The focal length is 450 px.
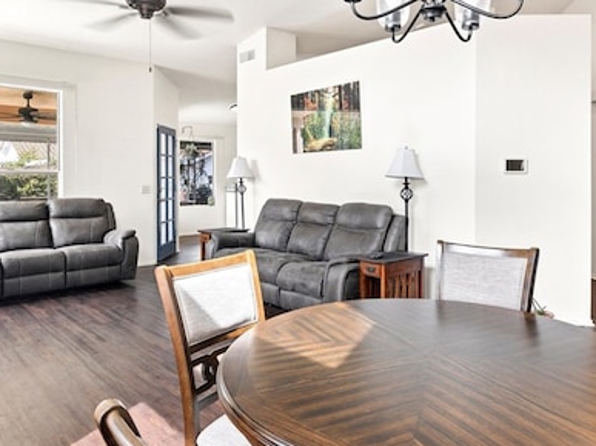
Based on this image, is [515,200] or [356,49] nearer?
[515,200]

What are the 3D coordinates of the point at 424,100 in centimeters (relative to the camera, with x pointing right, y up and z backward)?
(117, 112, -403)

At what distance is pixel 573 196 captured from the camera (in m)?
3.61

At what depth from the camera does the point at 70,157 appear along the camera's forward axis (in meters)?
6.13

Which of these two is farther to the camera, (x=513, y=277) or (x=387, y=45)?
(x=387, y=45)

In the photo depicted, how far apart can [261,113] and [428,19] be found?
3.64 metres

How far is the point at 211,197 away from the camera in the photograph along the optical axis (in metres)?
11.1

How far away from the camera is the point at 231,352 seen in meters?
1.26

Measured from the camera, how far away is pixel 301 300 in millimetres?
3812

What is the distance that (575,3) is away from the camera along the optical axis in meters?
5.38

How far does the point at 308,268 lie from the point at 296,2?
9.27 ft

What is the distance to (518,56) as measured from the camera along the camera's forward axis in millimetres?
3587

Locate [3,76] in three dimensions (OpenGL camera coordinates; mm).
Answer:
(-3564, 1797, -5671)

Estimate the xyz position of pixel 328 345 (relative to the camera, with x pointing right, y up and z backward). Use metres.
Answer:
(0.09, -0.35, -1.30)

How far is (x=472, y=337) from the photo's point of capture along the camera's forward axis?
1.33 meters

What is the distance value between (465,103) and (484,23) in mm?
650

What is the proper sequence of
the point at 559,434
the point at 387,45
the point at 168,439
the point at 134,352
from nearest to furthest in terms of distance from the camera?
the point at 559,434
the point at 168,439
the point at 134,352
the point at 387,45

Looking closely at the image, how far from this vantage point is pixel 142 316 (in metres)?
4.24

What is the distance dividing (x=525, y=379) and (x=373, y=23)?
5.10m

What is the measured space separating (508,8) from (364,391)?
5.64 metres

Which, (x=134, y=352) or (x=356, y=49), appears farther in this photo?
(x=356, y=49)

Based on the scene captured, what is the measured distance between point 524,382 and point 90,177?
6.32 metres

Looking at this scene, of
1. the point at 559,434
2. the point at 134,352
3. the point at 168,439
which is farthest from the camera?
the point at 134,352
